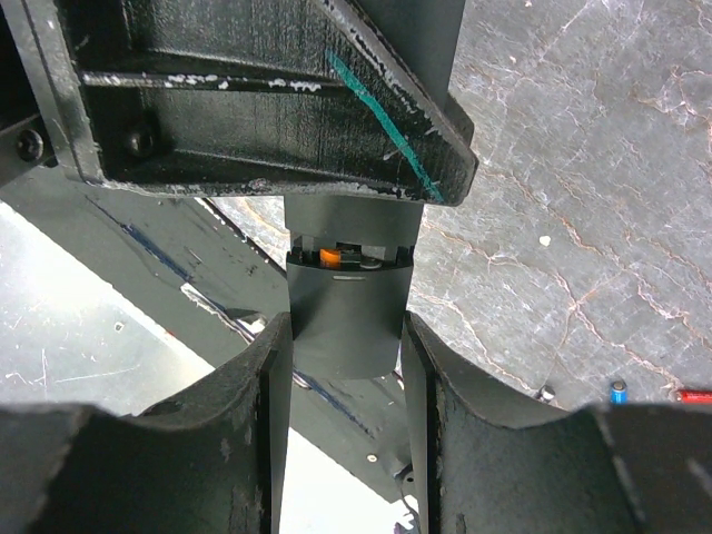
- What depth would a depth sensor at the camera report for the orange battery at pixel (329, 257)? A rough figure will do. Answer in a sentence.
- I'd estimate 13 centimetres.
- the camera and the surface at (236, 77) more than 6.3 centimetres apart? (yes/no)
- Yes
- Please compare the surface at (302, 276) and the surface at (448, 290) and say which is nearer to the camera. Answer in a sentence.
- That would be the surface at (302, 276).
